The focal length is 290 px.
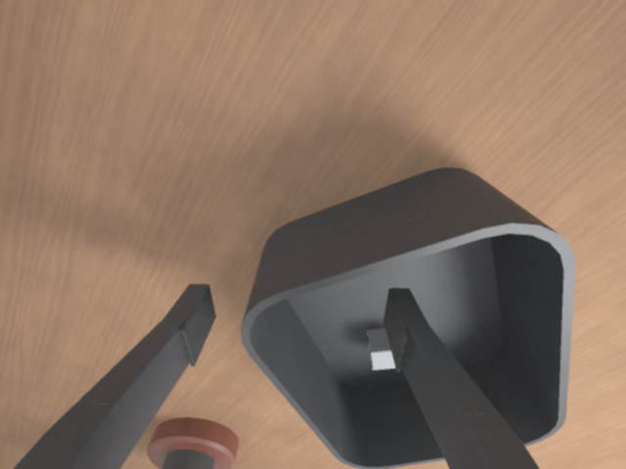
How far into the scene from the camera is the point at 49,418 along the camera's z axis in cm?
29.2

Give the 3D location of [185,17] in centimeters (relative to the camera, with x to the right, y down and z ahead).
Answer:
(-5.3, -9.1, 11.9)

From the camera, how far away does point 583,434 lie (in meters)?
0.296

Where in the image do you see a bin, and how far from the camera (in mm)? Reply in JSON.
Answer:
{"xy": [457, 290], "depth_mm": 192}

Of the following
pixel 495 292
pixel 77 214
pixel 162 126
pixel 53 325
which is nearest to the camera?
pixel 162 126

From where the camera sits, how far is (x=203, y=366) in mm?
244

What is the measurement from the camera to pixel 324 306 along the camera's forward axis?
20.1 cm

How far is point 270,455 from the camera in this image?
330 millimetres

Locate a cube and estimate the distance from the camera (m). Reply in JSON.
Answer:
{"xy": [380, 349], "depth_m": 0.196}

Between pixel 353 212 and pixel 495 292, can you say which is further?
pixel 495 292

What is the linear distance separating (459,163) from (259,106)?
10.6 cm

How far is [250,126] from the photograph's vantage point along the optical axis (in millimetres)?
142

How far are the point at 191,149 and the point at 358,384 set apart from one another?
0.226 m

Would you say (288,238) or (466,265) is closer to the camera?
(288,238)

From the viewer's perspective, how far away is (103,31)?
12.2 centimetres

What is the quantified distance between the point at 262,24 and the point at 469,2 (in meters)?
0.084

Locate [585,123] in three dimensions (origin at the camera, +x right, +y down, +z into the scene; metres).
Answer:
(0.132, -0.054, 0.139)

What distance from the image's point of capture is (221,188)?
159mm

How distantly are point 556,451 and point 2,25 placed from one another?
554 mm
